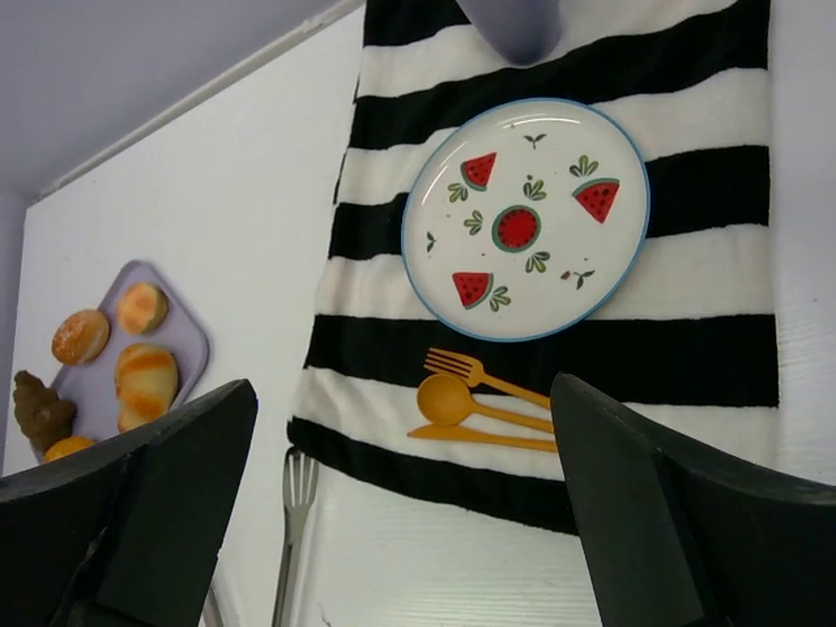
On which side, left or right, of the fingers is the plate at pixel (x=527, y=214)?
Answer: right
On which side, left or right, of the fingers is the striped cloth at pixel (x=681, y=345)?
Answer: right
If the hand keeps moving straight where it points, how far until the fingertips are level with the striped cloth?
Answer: approx. 5.1 inches
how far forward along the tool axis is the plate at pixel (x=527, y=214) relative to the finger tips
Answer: approx. 10.1 inches
